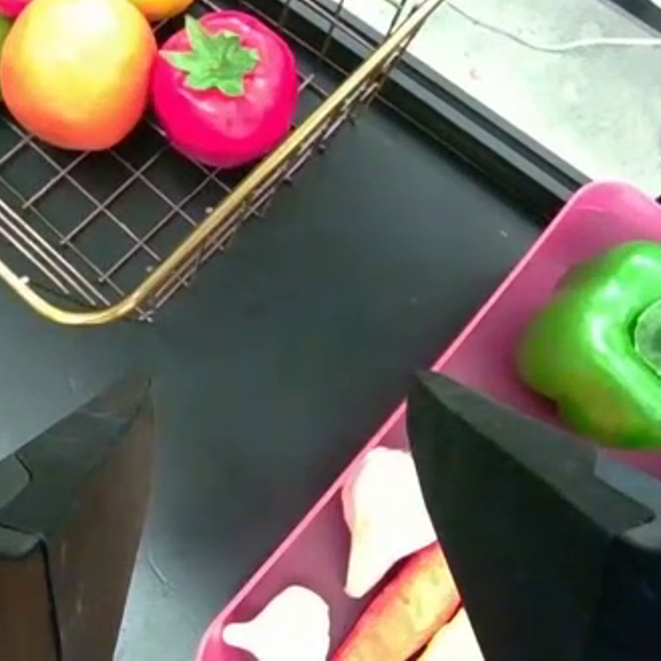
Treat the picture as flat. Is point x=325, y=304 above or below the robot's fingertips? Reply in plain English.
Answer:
Point x=325, y=304 appears above the robot's fingertips in the picture.
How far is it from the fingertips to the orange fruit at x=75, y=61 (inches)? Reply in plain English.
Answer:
Approximately 8.8 inches.
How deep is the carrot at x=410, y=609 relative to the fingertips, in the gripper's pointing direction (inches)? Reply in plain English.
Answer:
Around 4.0 inches to go.
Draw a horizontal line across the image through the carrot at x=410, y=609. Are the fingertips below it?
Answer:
No.
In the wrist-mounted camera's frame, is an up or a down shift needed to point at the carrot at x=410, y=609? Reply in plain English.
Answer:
Go down.
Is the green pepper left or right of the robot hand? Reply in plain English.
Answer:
Right, that's it.
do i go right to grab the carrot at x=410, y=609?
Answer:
Yes.
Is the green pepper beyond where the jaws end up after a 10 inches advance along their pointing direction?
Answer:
No.
